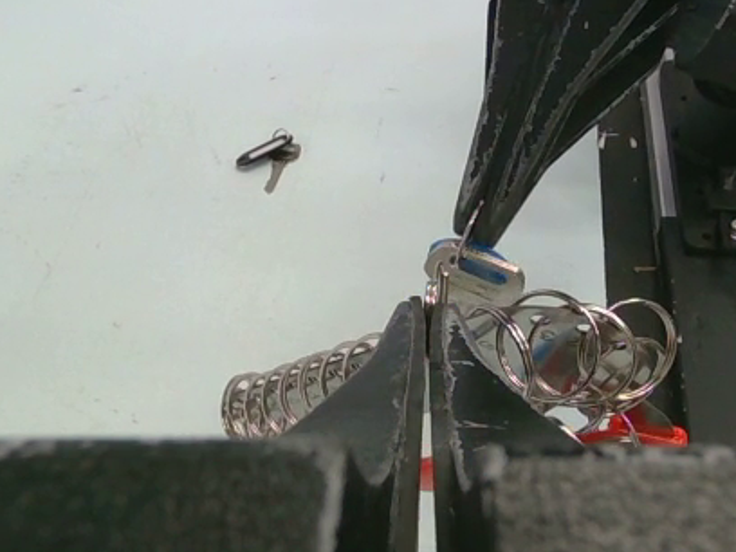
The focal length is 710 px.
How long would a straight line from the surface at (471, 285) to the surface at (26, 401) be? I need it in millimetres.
approx. 381 mm
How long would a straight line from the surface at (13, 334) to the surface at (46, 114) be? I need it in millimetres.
approx. 238 mm
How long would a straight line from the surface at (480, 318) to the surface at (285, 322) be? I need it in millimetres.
approx. 326 mm
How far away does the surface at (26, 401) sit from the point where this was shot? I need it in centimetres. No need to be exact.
approx. 46 cm
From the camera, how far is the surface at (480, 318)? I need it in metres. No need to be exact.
approx. 0.16 m
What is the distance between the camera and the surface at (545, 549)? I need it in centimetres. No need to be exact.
approx. 3 cm
